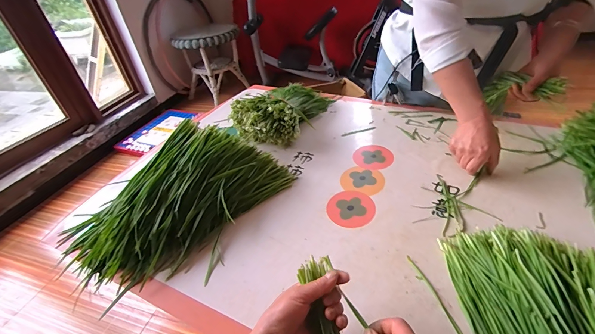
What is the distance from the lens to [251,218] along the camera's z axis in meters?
0.58

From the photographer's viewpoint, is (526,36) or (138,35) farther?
(138,35)

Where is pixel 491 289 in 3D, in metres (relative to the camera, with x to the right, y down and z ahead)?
(0.271, 0.171, 0.404)

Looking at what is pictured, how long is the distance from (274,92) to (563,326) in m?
0.74

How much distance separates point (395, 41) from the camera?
2.610 feet

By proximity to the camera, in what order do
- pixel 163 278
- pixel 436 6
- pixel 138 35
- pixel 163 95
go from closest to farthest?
1. pixel 163 278
2. pixel 436 6
3. pixel 138 35
4. pixel 163 95

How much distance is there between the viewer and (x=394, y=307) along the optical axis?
0.42 meters

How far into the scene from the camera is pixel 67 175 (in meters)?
1.83

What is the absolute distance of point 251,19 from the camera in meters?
2.26

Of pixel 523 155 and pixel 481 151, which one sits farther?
pixel 523 155

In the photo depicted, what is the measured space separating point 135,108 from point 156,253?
2.06m

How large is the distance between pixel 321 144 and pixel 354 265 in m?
0.36

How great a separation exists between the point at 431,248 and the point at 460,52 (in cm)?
39.1

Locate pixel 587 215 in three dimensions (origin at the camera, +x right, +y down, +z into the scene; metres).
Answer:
(0.516, 0.087, 0.513)

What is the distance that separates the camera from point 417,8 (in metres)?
0.62

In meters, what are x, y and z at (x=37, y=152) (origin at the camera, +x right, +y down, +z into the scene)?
(-1.552, -0.086, 1.749)

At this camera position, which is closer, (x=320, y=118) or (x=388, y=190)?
(x=388, y=190)

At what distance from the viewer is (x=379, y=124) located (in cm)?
82.2

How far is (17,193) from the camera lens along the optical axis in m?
1.58

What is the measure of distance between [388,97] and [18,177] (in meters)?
1.97

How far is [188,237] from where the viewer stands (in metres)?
0.53

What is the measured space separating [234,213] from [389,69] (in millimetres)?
602

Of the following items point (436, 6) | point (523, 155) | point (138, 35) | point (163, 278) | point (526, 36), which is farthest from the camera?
point (138, 35)
